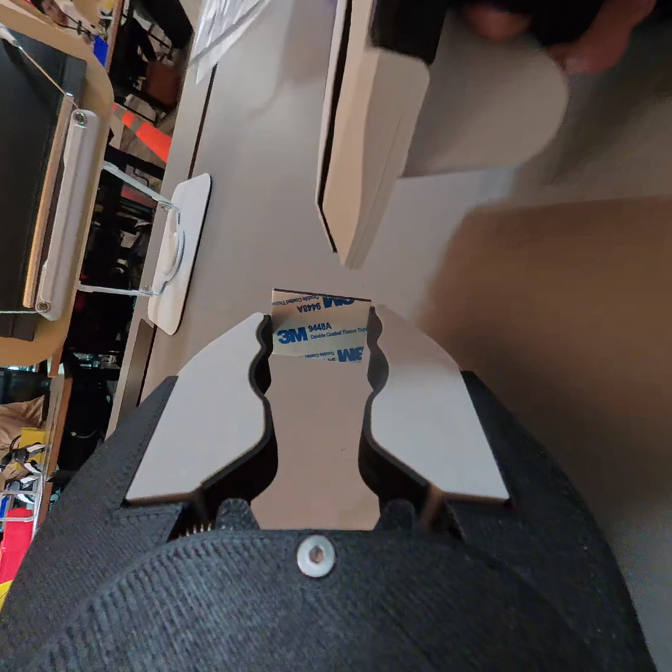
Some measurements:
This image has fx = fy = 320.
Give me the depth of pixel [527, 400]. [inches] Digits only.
5.2
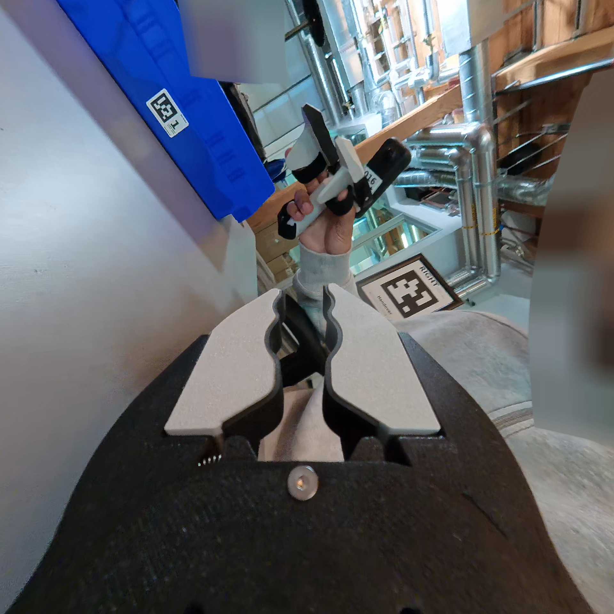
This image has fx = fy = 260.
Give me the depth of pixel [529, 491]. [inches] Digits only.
2.1
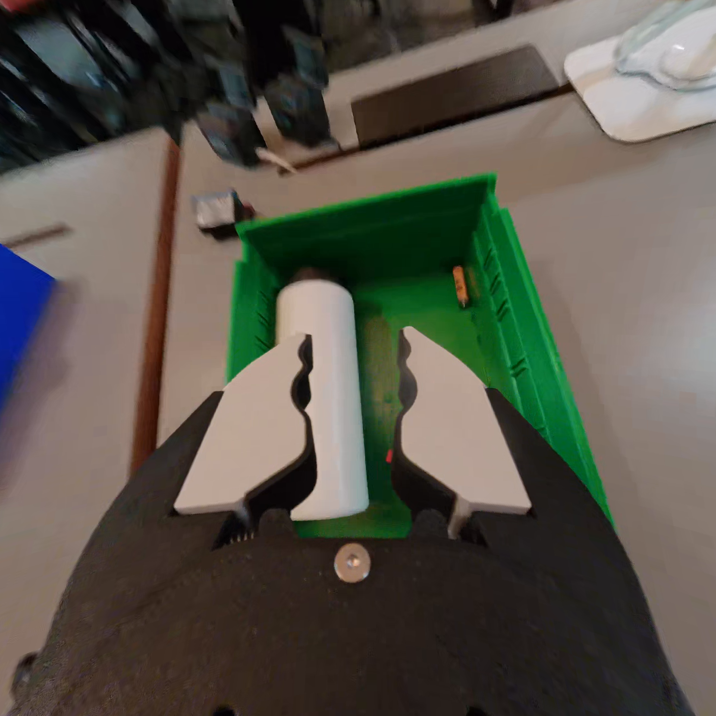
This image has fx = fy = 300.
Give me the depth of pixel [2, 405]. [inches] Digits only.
14.3
